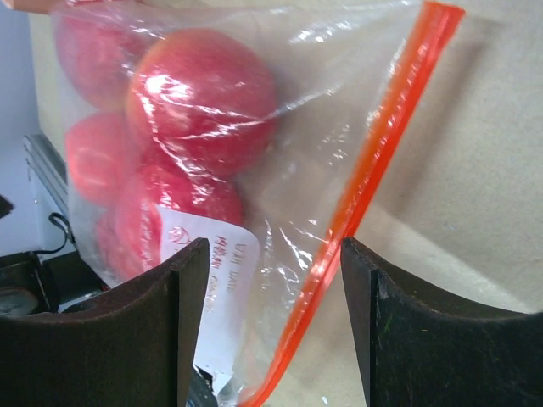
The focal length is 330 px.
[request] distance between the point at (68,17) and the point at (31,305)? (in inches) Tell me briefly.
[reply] About 13.2 inches apart.
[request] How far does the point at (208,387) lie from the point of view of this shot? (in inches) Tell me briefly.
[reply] Depth: 13.7 inches.
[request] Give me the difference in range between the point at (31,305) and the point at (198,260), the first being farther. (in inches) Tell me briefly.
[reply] 9.9 inches.
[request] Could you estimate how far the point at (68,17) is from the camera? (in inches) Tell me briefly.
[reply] 7.4 inches.
